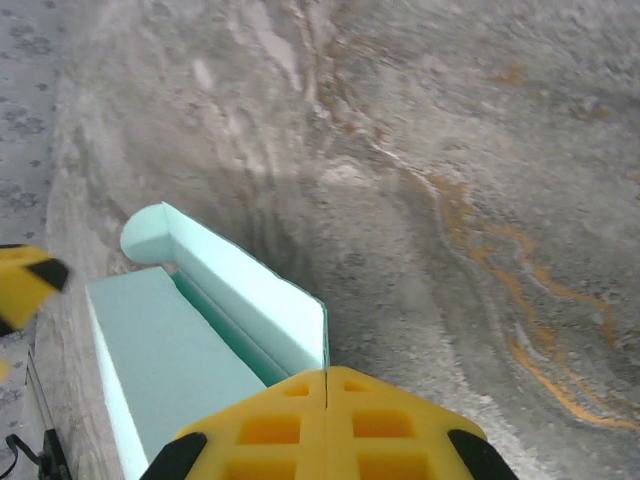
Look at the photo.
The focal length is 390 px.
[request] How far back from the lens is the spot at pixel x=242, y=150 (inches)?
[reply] The camera is 8.4 inches from the spot at pixel x=242, y=150.
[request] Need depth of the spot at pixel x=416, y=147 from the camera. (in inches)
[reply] Around 5.4 inches.
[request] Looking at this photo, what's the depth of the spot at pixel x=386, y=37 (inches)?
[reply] The camera is 5.8 inches from the spot at pixel x=386, y=37.
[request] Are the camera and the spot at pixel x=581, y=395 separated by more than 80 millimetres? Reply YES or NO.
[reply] YES.
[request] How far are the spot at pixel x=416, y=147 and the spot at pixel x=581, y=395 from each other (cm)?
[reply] The distance is about 8.8 centimetres.
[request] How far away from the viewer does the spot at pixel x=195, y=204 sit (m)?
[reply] Its depth is about 0.250 metres.
